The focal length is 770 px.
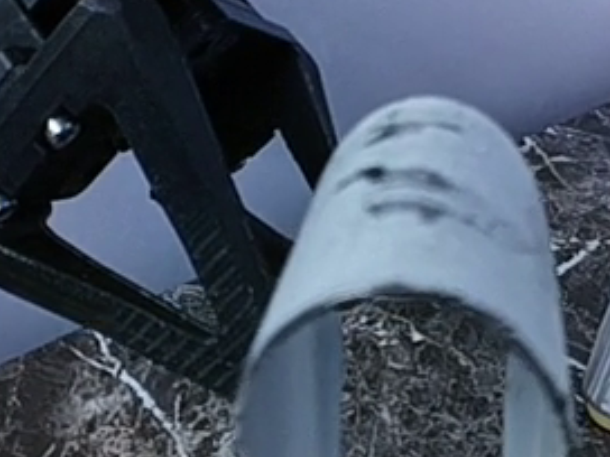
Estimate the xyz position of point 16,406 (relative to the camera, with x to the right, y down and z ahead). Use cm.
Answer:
(-16.6, 10.0, 41.2)

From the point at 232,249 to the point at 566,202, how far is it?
1.214 ft

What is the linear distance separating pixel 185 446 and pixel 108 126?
255 mm

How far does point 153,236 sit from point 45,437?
0.530 feet

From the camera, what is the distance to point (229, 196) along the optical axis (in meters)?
0.142

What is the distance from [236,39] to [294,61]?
3.4 cm

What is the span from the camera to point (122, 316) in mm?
149

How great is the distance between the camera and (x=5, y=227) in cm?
14.6

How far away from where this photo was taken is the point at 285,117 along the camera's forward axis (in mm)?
230

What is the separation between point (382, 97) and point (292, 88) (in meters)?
0.313

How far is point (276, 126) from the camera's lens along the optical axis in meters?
0.231

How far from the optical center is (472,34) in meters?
0.540

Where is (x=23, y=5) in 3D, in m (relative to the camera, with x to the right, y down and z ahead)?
(-0.057, -0.044, 0.144)

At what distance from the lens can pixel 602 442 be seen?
0.313 m

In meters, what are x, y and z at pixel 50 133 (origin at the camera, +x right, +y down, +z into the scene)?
(-0.048, -0.018, 0.138)

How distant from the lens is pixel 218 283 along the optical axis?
143 millimetres

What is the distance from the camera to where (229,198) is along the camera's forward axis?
0.466ft

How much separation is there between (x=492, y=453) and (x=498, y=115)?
329mm
